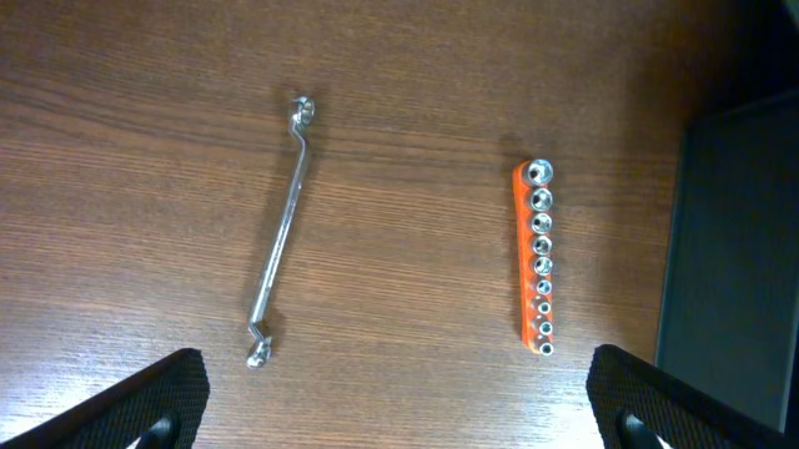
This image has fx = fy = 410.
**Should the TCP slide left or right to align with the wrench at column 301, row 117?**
left

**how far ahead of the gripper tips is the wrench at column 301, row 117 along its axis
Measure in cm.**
17.3

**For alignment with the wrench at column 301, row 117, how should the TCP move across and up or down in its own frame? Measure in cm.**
5.8 to the left and 2.4 up

